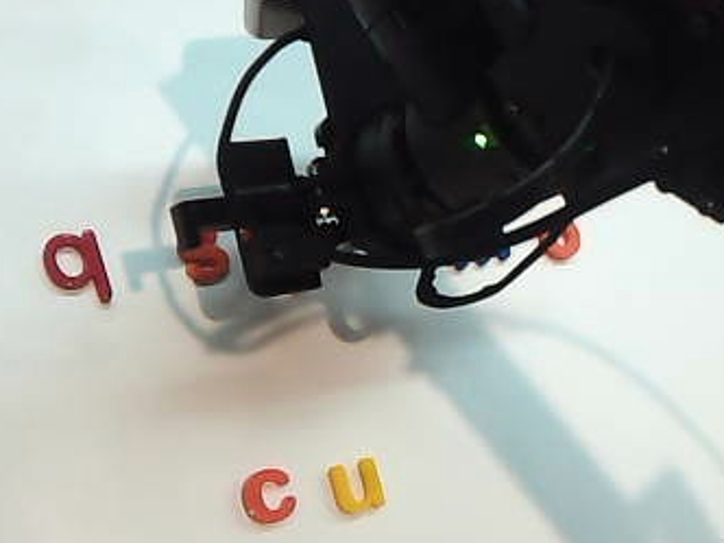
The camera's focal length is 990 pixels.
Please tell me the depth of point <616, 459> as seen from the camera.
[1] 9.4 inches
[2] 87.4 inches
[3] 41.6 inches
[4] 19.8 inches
4
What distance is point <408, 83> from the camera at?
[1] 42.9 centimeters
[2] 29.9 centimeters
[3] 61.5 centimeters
2
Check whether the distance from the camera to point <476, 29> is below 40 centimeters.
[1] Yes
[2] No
1
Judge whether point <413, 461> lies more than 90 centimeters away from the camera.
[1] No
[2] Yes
1
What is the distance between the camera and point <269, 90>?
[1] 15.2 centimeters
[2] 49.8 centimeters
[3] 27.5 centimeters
2
